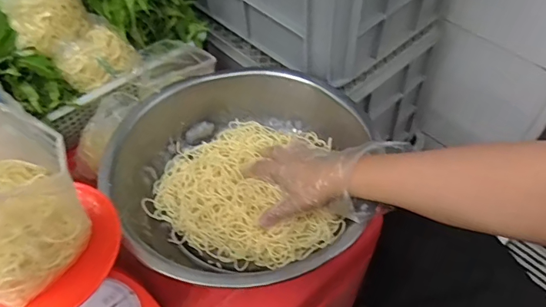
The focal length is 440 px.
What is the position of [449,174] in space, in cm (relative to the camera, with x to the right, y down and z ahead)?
(16.8, 2.0, 41.7)

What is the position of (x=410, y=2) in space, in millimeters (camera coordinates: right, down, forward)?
(226, -249, 723)

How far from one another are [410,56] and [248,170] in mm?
401

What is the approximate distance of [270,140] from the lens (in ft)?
2.301

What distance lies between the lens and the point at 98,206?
481mm

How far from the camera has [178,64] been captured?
2.298 ft

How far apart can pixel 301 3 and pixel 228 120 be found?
0.227 m

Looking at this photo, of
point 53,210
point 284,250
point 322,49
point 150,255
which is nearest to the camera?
point 53,210

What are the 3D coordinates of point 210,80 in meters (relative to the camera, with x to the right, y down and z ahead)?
(-0.100, -0.117, 0.697)

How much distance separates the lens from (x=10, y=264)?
0.366 metres

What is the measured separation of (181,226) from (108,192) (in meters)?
0.116

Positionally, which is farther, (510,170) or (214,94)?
(214,94)

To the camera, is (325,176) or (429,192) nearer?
(429,192)

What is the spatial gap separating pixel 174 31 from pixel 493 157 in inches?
22.35

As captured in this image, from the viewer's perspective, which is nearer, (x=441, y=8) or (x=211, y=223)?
(x=211, y=223)

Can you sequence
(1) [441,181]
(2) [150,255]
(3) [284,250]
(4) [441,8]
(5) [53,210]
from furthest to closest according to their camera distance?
(4) [441,8], (3) [284,250], (2) [150,255], (1) [441,181], (5) [53,210]

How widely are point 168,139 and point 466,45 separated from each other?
0.593 meters

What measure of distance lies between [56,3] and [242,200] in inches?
15.71

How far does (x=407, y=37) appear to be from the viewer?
80.2cm

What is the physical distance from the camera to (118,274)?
0.496 meters

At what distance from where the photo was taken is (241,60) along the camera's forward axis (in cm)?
81.6

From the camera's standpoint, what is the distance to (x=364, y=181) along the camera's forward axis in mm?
486

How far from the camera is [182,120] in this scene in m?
0.718
